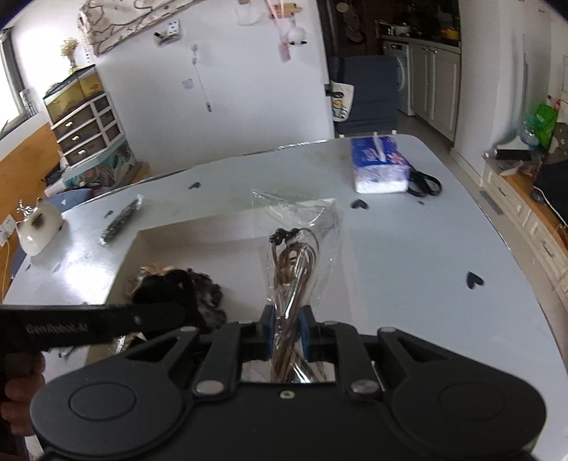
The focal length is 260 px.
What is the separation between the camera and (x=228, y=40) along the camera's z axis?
3.108 feet

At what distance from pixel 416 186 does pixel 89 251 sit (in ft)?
2.23

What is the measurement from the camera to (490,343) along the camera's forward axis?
0.713 ft

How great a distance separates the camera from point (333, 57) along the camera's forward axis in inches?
43.10

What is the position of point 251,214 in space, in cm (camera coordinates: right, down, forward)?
(-5.4, -4.5, 37.0)

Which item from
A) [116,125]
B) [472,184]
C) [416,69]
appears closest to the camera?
[116,125]

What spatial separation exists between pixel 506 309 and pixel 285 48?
4.290 feet

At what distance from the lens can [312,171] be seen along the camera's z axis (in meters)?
0.50

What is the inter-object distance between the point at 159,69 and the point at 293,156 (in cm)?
107.0

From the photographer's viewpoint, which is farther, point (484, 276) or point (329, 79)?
point (329, 79)

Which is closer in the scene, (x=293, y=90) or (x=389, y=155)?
(x=389, y=155)

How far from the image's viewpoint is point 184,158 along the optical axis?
141.1cm

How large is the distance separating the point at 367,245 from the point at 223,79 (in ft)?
3.94

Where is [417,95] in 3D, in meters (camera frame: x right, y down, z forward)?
(1.256, -1.477, 2.066)

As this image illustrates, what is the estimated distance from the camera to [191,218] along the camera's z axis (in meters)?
0.47

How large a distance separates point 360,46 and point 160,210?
3303 millimetres

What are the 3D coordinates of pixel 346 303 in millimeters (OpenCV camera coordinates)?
(66, 65, 294)

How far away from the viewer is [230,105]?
1209 mm

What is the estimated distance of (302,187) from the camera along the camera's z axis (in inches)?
18.50

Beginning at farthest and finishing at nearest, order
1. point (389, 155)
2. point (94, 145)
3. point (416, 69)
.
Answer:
point (416, 69), point (94, 145), point (389, 155)

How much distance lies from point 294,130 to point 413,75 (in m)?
1.70

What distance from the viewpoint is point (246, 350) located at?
9.1cm

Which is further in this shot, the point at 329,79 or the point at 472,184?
the point at 472,184
